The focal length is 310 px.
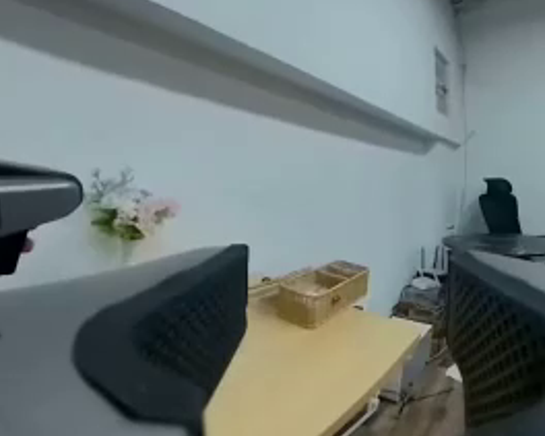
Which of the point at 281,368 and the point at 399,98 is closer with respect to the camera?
the point at 281,368

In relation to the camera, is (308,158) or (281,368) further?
(308,158)

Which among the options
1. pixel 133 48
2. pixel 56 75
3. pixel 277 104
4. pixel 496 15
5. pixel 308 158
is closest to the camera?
pixel 56 75

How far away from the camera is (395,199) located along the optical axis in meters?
1.98

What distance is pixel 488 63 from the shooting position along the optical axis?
2394 millimetres

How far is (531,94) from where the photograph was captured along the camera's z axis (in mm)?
2156

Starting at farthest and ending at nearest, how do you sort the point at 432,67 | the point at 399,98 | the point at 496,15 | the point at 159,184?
the point at 496,15 → the point at 432,67 → the point at 399,98 → the point at 159,184

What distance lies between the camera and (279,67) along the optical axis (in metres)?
0.97

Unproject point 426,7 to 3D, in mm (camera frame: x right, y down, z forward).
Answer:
(1167, -1587, 1825)

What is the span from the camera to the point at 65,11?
610mm

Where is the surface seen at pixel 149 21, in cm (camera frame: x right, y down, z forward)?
(-35.4, -48.5, 71.6)

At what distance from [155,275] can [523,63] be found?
11.484 ft

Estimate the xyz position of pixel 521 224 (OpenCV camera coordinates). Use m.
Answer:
(2.265, 0.220, 2.423)

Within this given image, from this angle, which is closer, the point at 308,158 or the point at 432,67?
the point at 308,158

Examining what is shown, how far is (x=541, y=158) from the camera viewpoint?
86.74 inches

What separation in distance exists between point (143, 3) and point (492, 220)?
2.85 metres

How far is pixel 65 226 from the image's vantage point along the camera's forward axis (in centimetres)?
73.6

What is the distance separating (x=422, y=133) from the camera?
6.711ft

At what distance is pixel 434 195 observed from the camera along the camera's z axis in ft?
8.03

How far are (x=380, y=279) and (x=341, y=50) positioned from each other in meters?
1.41

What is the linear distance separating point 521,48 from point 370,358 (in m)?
3.25

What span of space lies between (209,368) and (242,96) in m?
1.04

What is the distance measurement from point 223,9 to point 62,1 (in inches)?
16.55
